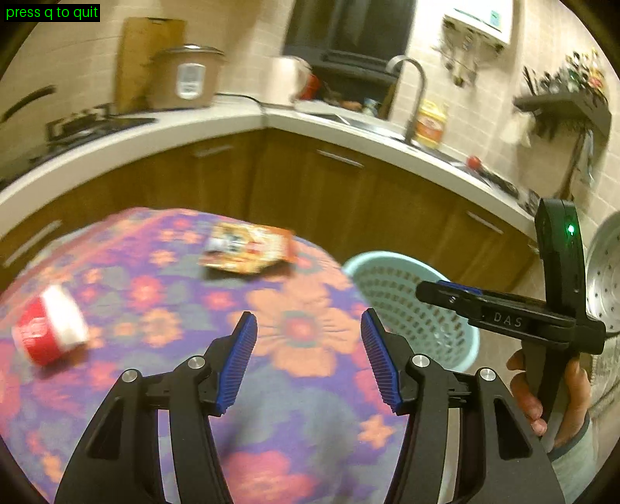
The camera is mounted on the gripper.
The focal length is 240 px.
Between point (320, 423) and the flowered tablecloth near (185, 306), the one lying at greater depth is the flowered tablecloth near (185, 306).
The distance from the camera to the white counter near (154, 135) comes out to 35.4 cm.
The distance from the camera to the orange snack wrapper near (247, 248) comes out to 27.3 cm.
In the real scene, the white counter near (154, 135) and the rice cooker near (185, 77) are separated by 36.3 cm, point to point.
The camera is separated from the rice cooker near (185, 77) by 51.0 cm.
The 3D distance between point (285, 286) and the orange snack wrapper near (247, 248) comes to 6.4 cm.
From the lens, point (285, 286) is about 25.7 cm away.
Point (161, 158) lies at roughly 40.7 cm from the camera.
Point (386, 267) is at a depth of 45.7 cm.
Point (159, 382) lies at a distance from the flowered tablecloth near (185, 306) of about 16.1 cm.
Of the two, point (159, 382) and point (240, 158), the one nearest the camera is point (159, 382).
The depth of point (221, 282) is 24.3 cm.
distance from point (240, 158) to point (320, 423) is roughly 70.4 cm
